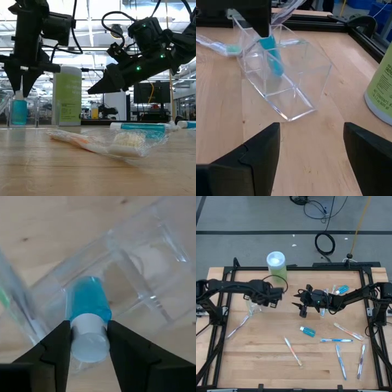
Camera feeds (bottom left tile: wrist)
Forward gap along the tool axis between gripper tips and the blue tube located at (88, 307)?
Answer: 0.3 in.
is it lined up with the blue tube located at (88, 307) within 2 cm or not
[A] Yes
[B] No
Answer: [A]
